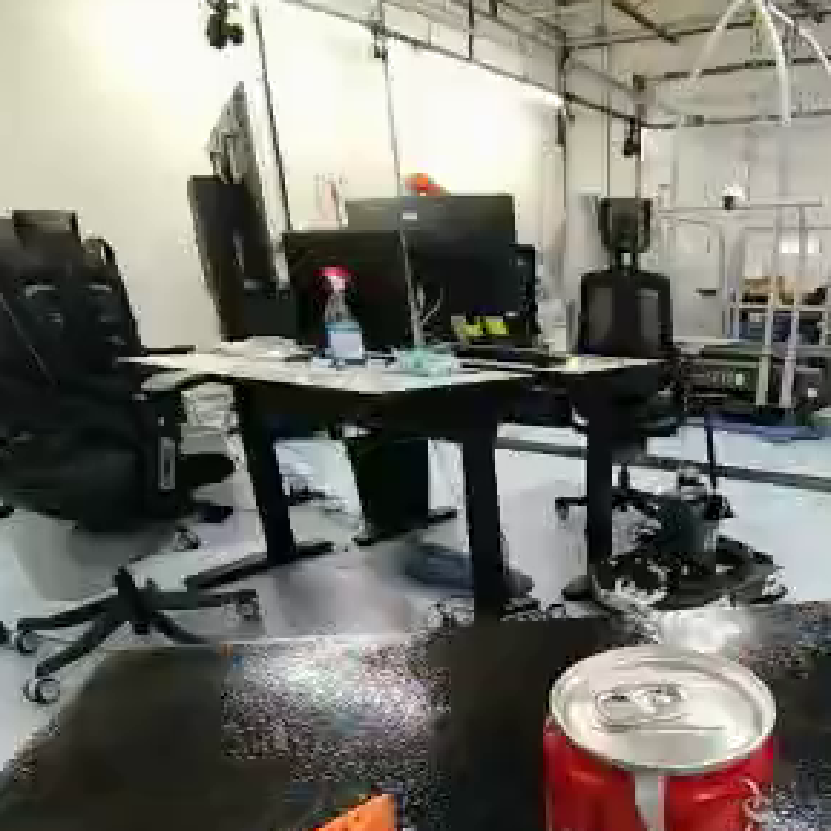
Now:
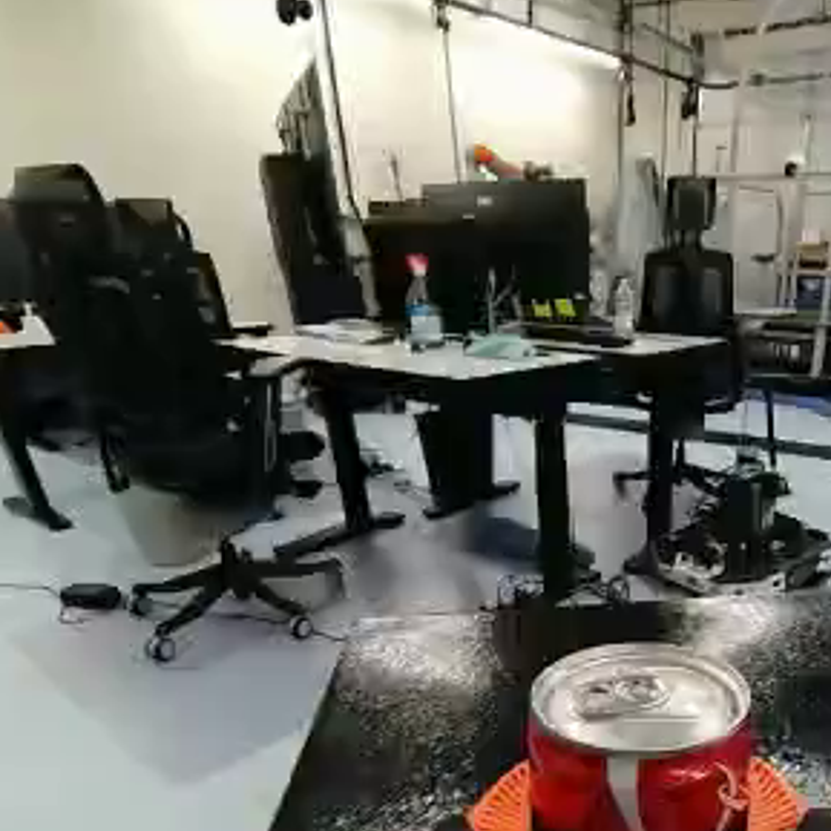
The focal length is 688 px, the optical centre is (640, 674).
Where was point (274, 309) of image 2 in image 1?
[201, 333]
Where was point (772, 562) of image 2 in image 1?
[716, 586]
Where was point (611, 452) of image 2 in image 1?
[552, 479]
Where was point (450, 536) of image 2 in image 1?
[380, 563]
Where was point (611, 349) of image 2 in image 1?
[543, 368]
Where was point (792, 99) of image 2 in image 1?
[730, 139]
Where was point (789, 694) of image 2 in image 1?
hidden
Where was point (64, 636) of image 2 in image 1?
out of view
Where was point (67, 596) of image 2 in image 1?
out of view
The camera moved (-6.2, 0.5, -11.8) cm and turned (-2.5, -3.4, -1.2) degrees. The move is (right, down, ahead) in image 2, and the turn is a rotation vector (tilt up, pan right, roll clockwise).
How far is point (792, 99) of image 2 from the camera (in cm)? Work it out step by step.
Match in image 1: (730, 139)
Lens distortion: too large to triangulate
Estimated depth ≈ 587.4 cm
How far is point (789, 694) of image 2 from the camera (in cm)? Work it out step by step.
Match in image 1: hidden, so can't triangulate
Estimated depth ≈ 44.7 cm
